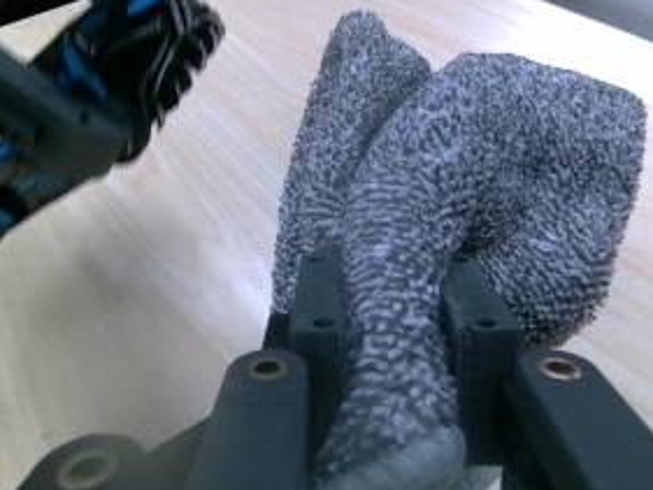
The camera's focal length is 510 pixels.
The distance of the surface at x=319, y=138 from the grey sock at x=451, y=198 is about 1.8 inches.
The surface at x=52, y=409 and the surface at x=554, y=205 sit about 8.4 inches from each other.
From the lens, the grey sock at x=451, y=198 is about 3.8 inches away.
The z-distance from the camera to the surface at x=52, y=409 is 8.5 inches.
